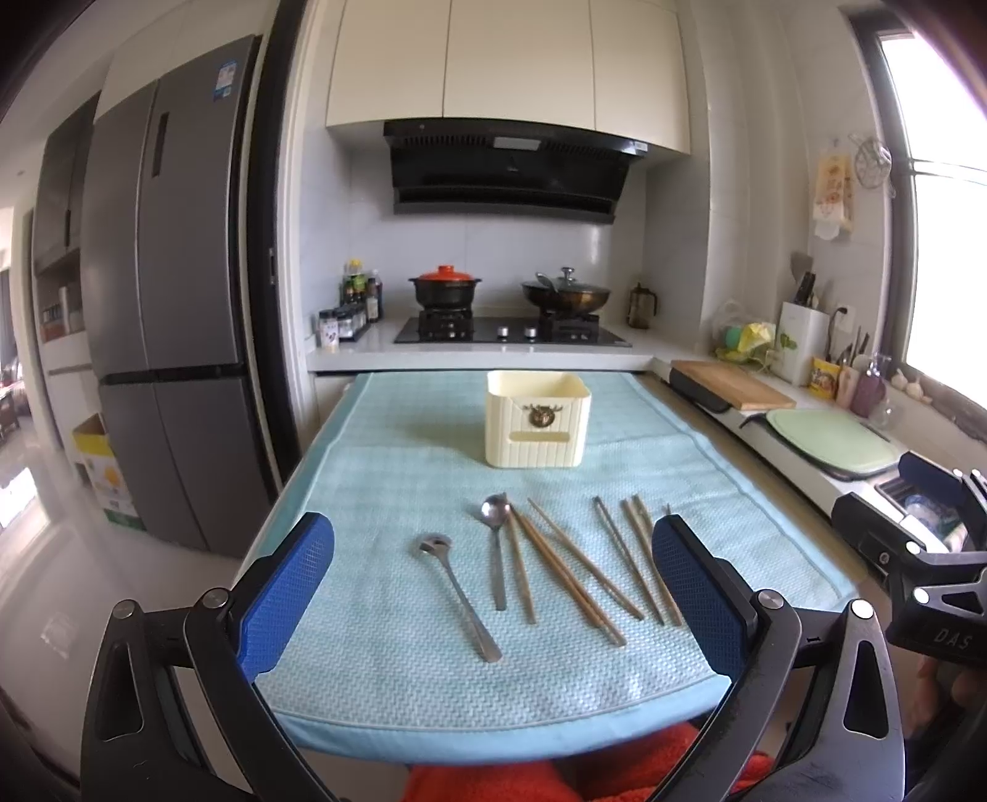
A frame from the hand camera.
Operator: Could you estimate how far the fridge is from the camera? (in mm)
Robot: 853
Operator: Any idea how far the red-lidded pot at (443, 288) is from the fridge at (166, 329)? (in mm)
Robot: 941
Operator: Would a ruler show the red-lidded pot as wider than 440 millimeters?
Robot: no
